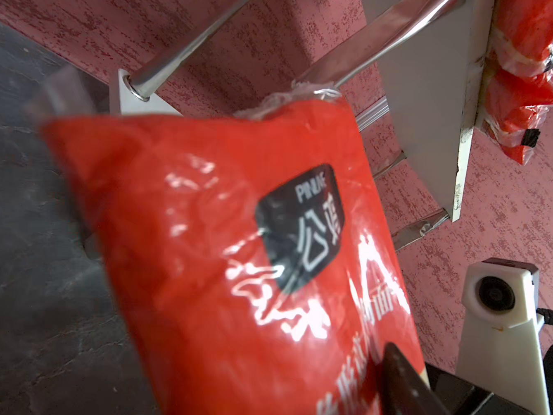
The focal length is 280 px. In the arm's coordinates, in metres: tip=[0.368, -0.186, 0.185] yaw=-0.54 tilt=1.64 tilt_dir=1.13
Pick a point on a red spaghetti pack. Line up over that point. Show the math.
Red spaghetti pack: pixel (233, 213)
Spot straight below the gripper: (304, 361)
Error right in the picture ≈ -0.056 m
Error up in the picture ≈ -0.018 m, ignoring height (the point only appears above the landing spot because of the viewpoint)
Picture right, in the arm's axes = (cos(yaw), sin(yaw)) = (cos(-0.54), sin(-0.54)) = (0.858, -0.514)
Picture up, in the arm's axes = (-sin(yaw), cos(yaw)) = (0.514, 0.858)
Move = error right · picture right + error up · picture up = -0.056 · (0.858, -0.514) + (-0.018) · (0.514, 0.858) = (-0.057, 0.013) m
New position = tip + move = (0.368, -0.186) + (-0.057, 0.013) = (0.311, -0.173) m
Distance to move = √((-0.057)² + 0.013²) = 0.058 m
Lined up before moving (within 0.02 m)? 0.058 ≥ 0.02, so no
